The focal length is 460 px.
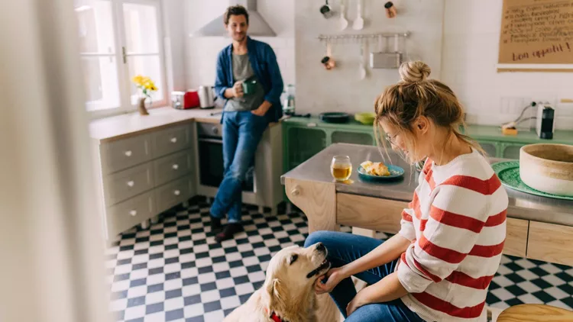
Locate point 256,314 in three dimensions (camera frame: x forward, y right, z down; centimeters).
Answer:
(174, -11, 58)

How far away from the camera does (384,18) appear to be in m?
3.87

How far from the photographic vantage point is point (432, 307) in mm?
1372

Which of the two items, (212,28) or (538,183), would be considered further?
(212,28)

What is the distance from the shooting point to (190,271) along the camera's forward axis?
310cm

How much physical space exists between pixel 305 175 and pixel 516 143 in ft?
6.71

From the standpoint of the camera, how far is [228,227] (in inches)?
145

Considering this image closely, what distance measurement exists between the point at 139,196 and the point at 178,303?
1.22m

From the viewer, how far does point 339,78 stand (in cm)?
418

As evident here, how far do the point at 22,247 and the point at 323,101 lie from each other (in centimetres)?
405

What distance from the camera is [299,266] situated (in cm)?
169

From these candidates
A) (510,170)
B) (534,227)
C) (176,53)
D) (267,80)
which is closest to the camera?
(534,227)

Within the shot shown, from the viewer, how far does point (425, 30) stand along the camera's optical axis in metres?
3.76

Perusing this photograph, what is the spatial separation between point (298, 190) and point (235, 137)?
6.28 feet

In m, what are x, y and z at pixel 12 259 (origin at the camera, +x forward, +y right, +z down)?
(0.31, -0.18, 0.07)

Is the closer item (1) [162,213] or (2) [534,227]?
(2) [534,227]

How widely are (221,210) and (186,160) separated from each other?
733 millimetres

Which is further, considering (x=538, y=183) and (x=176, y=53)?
(x=176, y=53)

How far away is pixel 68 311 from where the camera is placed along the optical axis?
336 mm

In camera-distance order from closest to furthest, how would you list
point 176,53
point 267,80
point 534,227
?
point 534,227 → point 267,80 → point 176,53

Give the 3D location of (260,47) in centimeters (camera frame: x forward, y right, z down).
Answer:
(359, -20, -88)

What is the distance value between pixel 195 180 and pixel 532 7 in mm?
3100

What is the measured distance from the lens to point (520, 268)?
3.10m
